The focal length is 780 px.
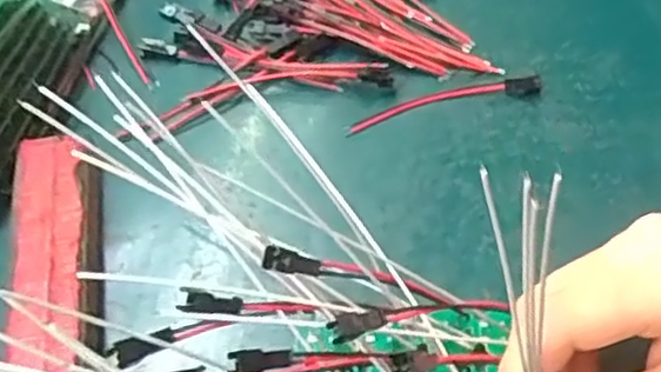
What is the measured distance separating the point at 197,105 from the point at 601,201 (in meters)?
0.198

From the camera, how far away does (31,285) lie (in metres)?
0.335

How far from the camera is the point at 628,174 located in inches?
13.76

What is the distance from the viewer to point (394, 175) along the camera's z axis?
366mm

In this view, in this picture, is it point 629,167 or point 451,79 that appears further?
point 451,79

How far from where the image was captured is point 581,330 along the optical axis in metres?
0.228

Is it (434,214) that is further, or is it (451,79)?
(451,79)

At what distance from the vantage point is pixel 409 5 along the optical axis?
1.387ft

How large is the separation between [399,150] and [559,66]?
100mm

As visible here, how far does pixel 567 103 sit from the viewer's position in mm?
379

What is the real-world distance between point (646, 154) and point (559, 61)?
0.239 feet

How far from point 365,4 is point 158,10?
0.107 meters

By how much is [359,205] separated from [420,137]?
4.5cm

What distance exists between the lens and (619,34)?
1.307 ft

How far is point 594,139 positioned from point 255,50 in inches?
6.98

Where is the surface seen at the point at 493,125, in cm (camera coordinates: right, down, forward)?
(8.0, -3.0, 37.5)

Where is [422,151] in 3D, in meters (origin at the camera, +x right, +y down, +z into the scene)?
(0.045, -0.017, 0.369)

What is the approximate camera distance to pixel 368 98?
0.395m

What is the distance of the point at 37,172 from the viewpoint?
1.182ft

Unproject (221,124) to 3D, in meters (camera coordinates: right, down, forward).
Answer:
(-0.049, -0.030, 0.388)
